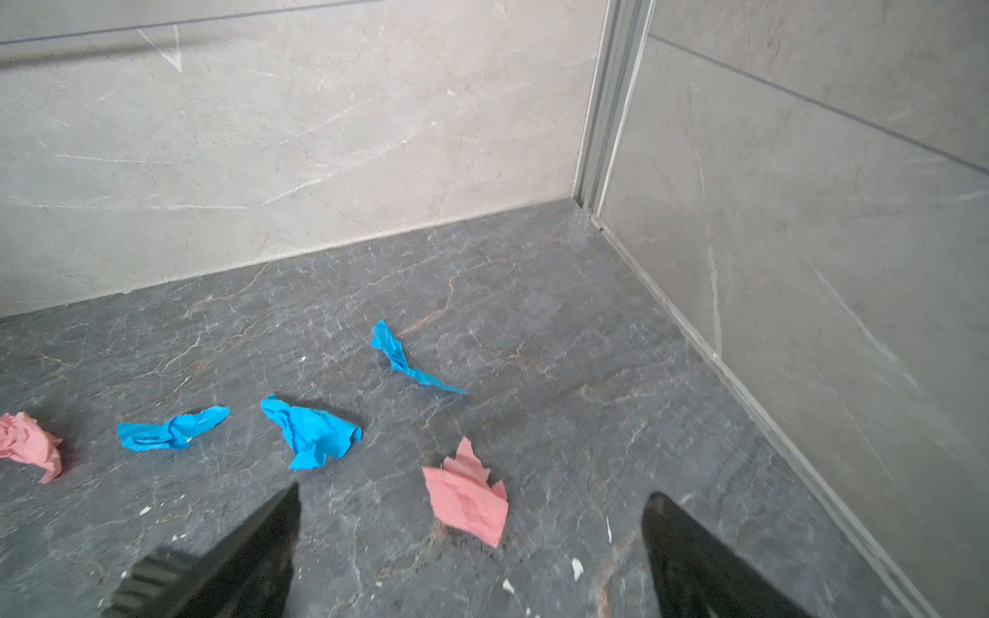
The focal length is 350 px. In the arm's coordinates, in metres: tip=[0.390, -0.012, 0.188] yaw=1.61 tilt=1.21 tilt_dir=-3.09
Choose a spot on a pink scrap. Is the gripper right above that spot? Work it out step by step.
Pink scrap: pixel (465, 500)
Spot straight below the gripper: (480, 590)
Gap right in the picture ≈ -0.009 m
Gap up in the picture ≈ 0.045 m
Picture right, in the arm's axes = (cos(yaw), sin(yaw)) = (cos(1.61), sin(1.61)) = (-0.039, 0.999)
Picture up, in the arm's axes = (-sin(yaw), cos(yaw)) = (-0.999, -0.039)
Move = gap right × picture right + gap up × picture up = -0.009 × (-0.039, 0.999) + 0.045 × (-0.999, -0.039) = (-0.045, -0.011) m
Goal = tip + move = (0.390, -0.012) + (-0.045, -0.011) = (0.345, -0.023) m
Length of the move = √((-0.045)² + (-0.011)²) = 0.046 m
Lined up (within 0.02 m)? 0.046 ≥ 0.02, so no
